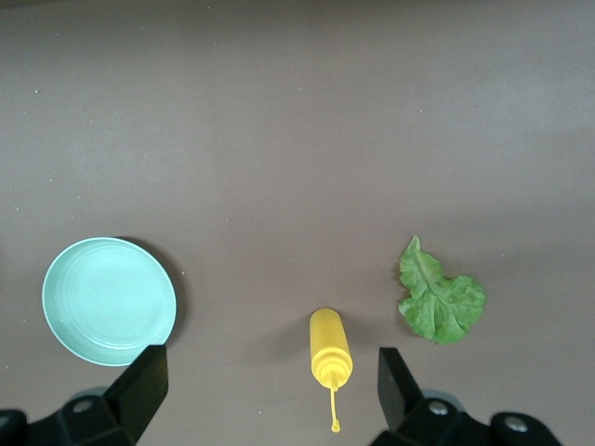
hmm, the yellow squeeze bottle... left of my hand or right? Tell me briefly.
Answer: Should be right.
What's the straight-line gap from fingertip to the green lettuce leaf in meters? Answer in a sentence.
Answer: That's about 0.436 m.
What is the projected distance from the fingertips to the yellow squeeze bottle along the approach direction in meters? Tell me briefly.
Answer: 0.241 m more.
